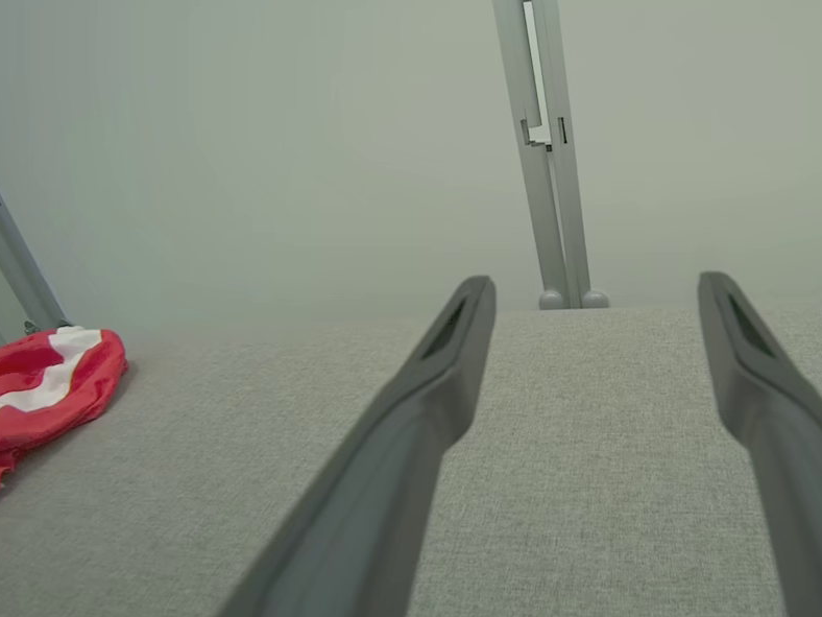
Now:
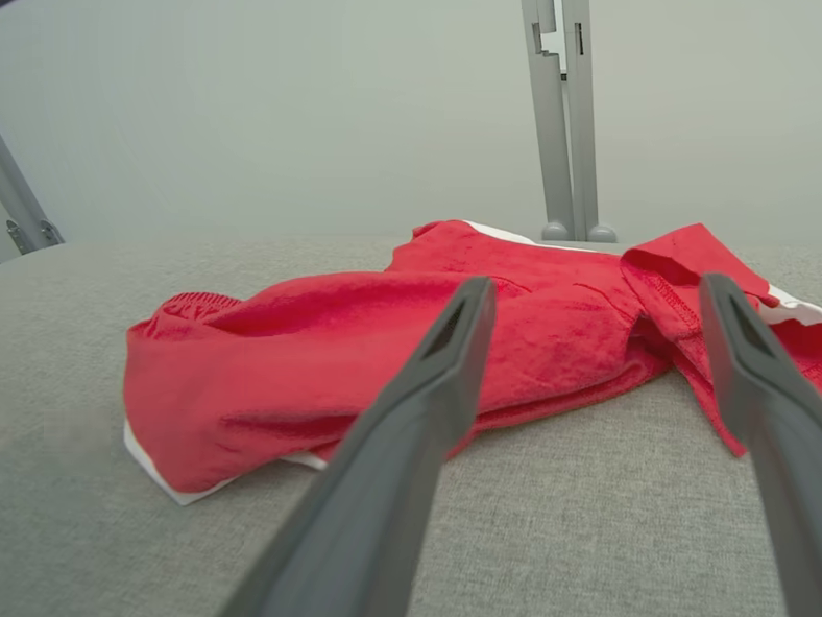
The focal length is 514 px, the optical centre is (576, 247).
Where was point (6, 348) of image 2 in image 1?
[78, 438]
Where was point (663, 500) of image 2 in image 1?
[660, 515]
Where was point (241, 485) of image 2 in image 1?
hidden
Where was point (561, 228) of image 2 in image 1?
[557, 295]
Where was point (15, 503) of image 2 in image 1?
[118, 567]
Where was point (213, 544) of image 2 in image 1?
hidden
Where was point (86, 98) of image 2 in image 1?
[110, 204]
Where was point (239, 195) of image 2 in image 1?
[254, 284]
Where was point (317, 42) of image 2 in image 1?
[329, 144]
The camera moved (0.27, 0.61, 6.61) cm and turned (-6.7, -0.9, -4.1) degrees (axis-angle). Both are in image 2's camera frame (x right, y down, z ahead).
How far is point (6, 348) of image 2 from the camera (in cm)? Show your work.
In image 1: (78, 438)
Lens distortion: too large to triangulate
Depth ≈ 32.7 cm
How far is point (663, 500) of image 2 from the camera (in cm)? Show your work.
In image 1: (660, 515)
Lens distortion: small
Corrected for the turn = (660, 515) rotated by (6.7, 0.9, 4.1) degrees = (647, 448)
Disparity in y = 448 - 500 = -52 px
Pixels from centre = 448 - 247 = 201 px
Depth = (focal length · move down - pixels from centre · move ahead) / disparity = (514 · 0.61 - 201 · 6.61) / (-52) = (313.54 - 1328.61) / (-52) = -1015.07 / (-52) = 19.5 cm
